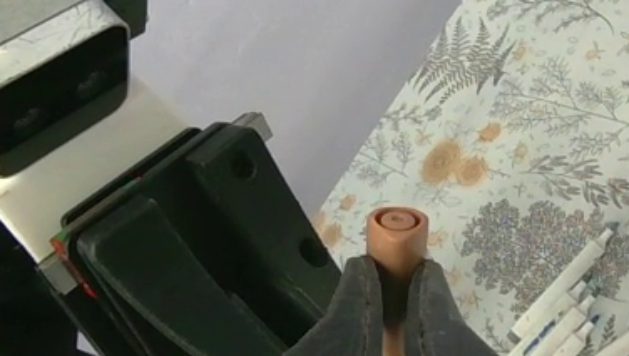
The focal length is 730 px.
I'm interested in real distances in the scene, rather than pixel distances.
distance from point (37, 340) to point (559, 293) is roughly 334mm
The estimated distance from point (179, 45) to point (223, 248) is 504mm.
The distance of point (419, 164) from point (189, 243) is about 482mm.
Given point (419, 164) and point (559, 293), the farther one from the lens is point (419, 164).
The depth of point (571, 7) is 617mm.
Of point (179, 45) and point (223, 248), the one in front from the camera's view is point (223, 248).
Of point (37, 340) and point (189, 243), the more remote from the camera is point (37, 340).
